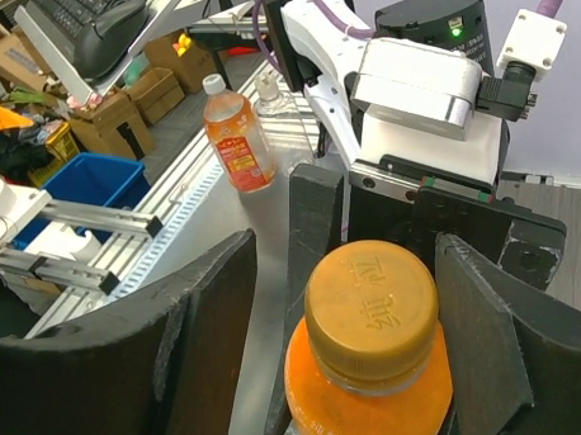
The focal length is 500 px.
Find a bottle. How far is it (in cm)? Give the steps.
Pixel: (236, 136)
Edges: (209, 77), (260, 189)
Span in the image = √((260 - 209)² + (189 - 77)²) = 123 px
True span ≈ 19.9 cm
Distance from the camera = focal length × true span / span in the image = 500 × 19.9 / 123 = 80.9 cm
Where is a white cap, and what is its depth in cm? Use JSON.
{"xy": [213, 83], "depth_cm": 74.1}
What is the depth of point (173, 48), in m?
2.590
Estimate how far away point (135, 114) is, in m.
2.404
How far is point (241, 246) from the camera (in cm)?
13.1
